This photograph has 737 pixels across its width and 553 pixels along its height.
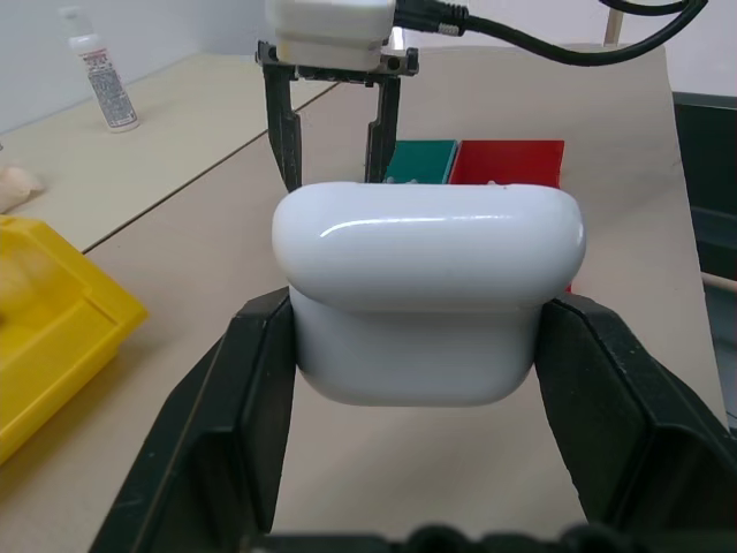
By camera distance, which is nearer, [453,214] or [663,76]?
[453,214]

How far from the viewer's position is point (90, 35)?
513mm

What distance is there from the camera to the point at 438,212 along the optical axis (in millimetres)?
74

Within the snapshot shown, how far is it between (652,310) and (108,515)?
0.24 meters

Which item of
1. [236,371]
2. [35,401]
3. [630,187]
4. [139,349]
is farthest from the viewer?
[630,187]

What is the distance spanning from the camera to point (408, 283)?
75 mm

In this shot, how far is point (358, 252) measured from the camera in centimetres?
7.3

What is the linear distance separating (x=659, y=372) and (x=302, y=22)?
0.15 m

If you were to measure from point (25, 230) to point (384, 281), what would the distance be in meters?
0.20

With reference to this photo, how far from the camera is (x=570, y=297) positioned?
8.6cm

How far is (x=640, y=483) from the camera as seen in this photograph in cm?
6.4

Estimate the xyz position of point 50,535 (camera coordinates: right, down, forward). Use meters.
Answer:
(-0.114, 0.094, 0.164)

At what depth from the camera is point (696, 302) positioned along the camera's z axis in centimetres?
21.9

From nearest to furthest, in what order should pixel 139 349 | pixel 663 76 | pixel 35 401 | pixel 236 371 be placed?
pixel 236 371
pixel 35 401
pixel 139 349
pixel 663 76

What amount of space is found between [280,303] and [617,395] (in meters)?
0.06

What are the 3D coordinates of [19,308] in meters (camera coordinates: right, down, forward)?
(-0.194, 0.017, 0.253)

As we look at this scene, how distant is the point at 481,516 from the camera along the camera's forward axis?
0.15 metres

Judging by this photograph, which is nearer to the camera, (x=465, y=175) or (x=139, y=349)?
(x=139, y=349)

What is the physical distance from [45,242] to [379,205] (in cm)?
19.5

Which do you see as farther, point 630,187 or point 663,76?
point 663,76

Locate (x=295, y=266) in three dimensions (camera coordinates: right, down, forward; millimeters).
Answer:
(-11, -2, 75)

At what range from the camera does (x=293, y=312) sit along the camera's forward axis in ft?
0.30
